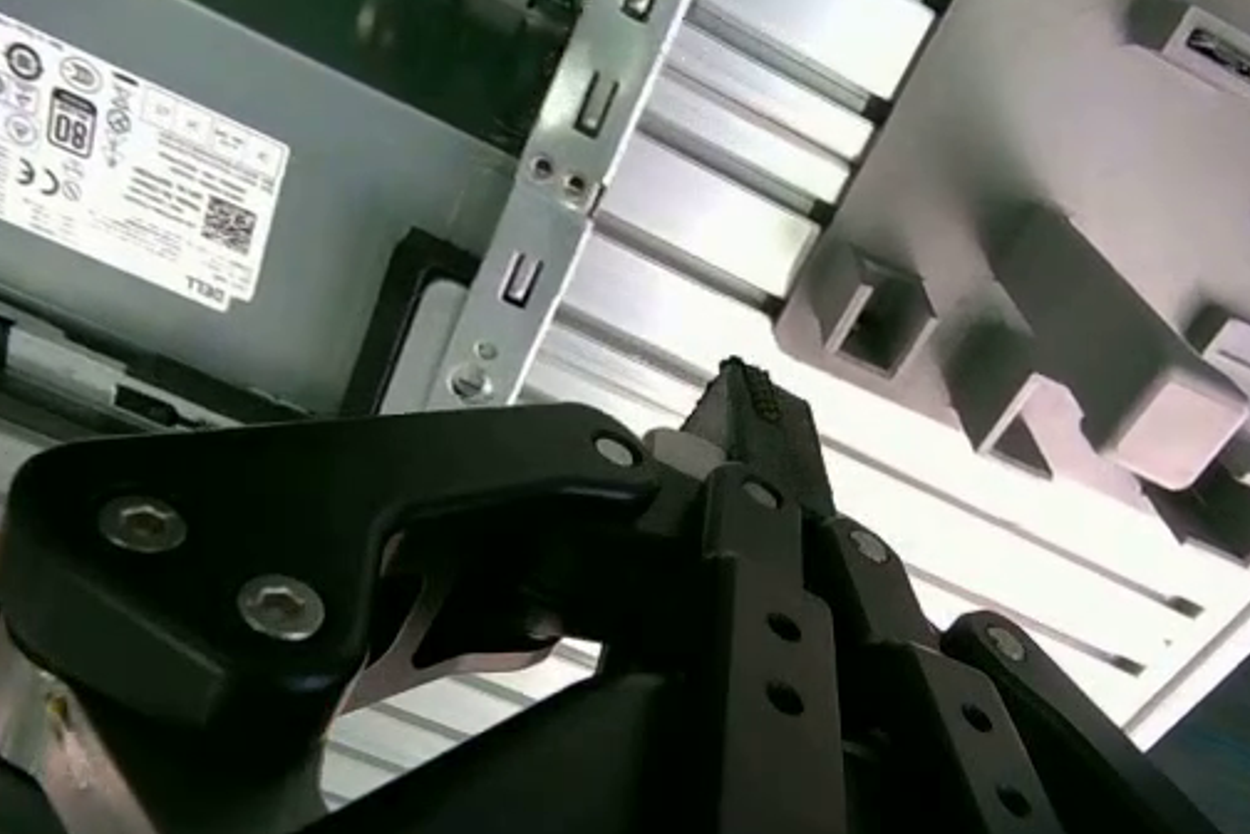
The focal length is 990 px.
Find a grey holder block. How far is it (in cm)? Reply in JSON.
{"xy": [1164, 413], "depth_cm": 23.4}
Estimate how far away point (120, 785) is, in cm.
7.2
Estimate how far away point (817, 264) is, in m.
0.364
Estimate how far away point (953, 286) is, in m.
0.365
